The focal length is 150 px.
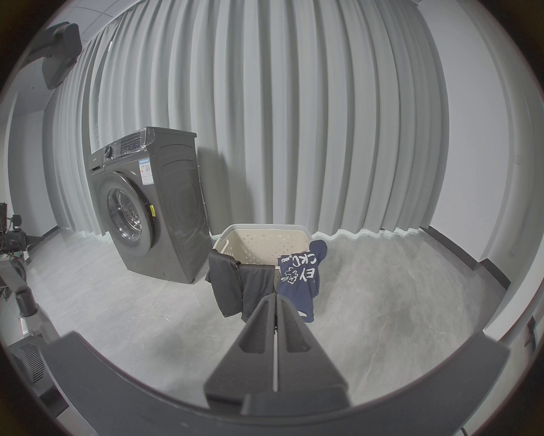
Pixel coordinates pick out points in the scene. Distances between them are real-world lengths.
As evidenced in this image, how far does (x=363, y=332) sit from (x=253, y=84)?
152.0 cm

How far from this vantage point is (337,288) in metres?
0.737

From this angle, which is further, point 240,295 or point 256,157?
point 256,157

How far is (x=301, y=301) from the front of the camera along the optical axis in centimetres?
46.2

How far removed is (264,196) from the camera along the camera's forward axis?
109.3 cm

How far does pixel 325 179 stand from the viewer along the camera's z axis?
3.569 feet

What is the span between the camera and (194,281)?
78.9 centimetres

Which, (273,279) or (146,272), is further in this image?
(146,272)

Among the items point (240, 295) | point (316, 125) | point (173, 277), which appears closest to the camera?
point (240, 295)

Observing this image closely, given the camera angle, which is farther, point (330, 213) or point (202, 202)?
point (330, 213)

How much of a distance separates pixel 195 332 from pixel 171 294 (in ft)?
0.985

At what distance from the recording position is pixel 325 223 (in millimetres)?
1212

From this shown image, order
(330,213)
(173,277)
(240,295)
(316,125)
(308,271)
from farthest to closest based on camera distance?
(330,213)
(316,125)
(173,277)
(240,295)
(308,271)

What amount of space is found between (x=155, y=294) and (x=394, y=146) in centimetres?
193.5

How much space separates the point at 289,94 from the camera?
2.610ft

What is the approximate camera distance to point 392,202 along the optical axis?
3.637ft

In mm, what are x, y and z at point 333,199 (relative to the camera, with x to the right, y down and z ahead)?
(476, -144, 1103)

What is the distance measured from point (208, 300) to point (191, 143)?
0.884 meters

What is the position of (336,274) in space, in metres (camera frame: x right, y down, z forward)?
(0.393, 0.350, 0.830)

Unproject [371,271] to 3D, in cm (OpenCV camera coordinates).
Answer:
(64.0, 35.1, 82.1)

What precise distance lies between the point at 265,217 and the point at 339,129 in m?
0.852

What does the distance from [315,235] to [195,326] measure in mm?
1073

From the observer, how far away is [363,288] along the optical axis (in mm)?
709
